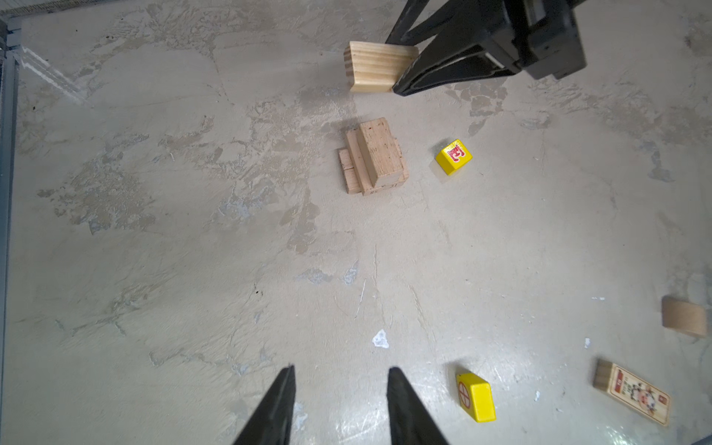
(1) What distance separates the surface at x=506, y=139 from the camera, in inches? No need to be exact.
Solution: 13in
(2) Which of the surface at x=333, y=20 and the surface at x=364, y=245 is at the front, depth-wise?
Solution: the surface at x=364, y=245
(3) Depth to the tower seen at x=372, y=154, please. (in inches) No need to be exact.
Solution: 10in
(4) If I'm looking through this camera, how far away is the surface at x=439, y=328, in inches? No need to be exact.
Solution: 11in
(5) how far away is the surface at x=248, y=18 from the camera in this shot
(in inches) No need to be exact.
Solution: 15in
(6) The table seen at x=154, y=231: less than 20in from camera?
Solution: yes
